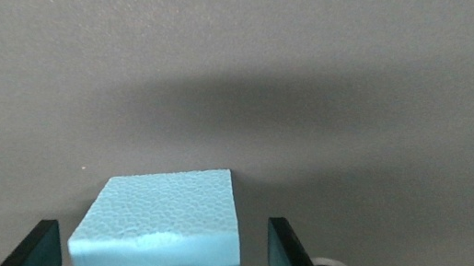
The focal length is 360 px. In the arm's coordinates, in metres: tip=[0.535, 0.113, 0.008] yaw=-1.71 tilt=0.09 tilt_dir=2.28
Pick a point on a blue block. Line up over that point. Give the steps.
Blue block: at (155, 248)
Where the gripper would land: (165, 241)
Error right in the image ≈ 0.004 m
Error up in the image ≈ 0.025 m
Image right, in the arm's axes = (cos(yaw), sin(yaw)) = (cos(-1.71), sin(-1.71)) = (-0.139, -0.990)
Image up, in the arm's axes = (-sin(yaw), cos(yaw)) = (0.990, -0.139)
Move = error right · image right + error up · image up = 0.004 · (-0.139, -0.990) + 0.025 · (0.990, -0.139) = (0.024, -0.007) m
Target = tip + move = (0.535, 0.113) + (0.024, -0.007) = (0.559, 0.106) m
Length of the move = √(0.024² + (-0.007)²) = 0.025 m
Lined up already (within 0.02 m)? 0.025 ≥ 0.02, so no
